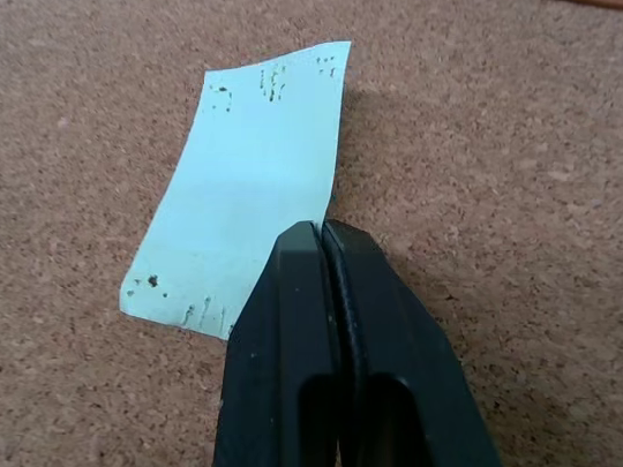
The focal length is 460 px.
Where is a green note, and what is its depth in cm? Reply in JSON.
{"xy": [242, 189], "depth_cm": 11.6}
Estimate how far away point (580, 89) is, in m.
0.117
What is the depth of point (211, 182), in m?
0.119
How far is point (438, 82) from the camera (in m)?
0.126
